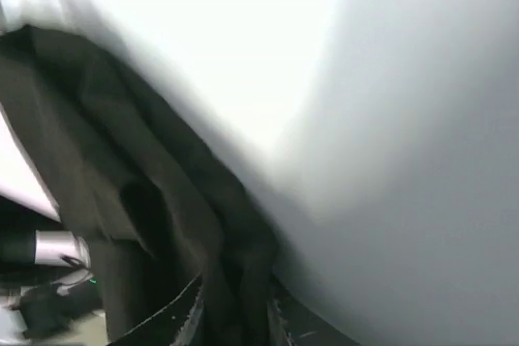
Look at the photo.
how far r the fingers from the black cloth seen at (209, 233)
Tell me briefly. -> Close to 0.016m.
